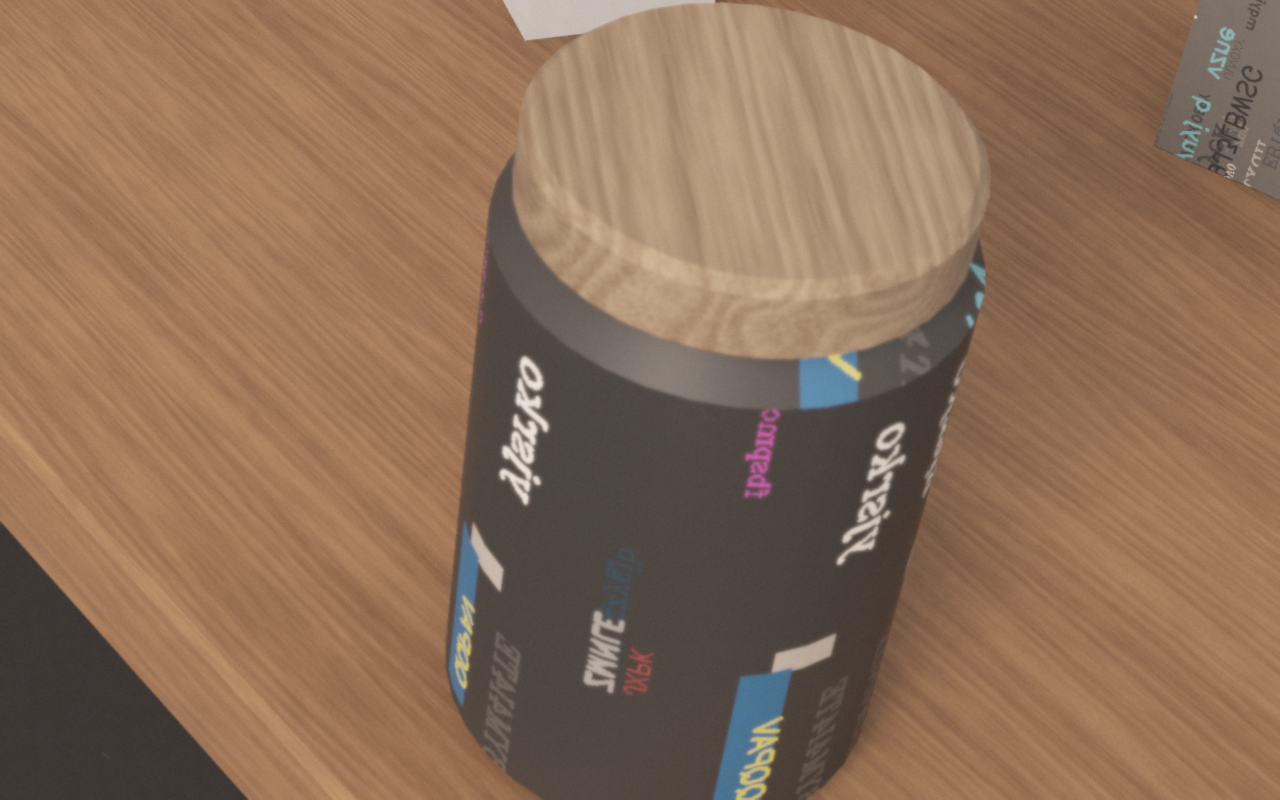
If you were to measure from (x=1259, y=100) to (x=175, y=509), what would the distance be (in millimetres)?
265

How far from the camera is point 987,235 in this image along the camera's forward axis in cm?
56.5

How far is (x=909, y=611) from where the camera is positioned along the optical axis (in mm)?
478

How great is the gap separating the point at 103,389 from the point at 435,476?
0.07m

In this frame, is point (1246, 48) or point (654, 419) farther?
point (1246, 48)

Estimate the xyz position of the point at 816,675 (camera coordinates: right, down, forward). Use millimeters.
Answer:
(29, 45, 407)

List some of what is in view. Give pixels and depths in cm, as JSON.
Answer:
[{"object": "jar", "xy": [707, 401], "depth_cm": 35.8}]

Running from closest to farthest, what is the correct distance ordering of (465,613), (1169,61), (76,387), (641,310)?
(641,310) → (465,613) → (76,387) → (1169,61)

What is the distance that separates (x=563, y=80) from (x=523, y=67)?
0.22 meters

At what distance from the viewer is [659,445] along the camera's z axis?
0.37m

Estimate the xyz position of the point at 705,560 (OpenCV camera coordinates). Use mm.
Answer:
(10, 24, 380)

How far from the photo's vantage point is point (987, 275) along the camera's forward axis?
555 millimetres

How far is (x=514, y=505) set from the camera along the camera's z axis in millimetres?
392

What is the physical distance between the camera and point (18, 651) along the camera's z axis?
1332mm

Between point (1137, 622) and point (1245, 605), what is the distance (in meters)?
0.02

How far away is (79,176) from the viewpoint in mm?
543

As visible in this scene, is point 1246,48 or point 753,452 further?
point 1246,48

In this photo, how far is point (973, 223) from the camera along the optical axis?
14.37 inches
